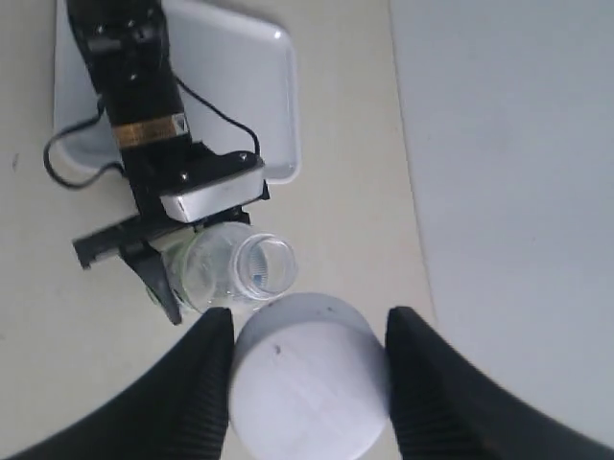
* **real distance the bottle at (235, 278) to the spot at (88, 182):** 229 millimetres
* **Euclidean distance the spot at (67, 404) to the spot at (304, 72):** 447 millimetres
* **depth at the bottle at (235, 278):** 288 millimetres
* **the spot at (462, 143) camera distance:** 605 millimetres
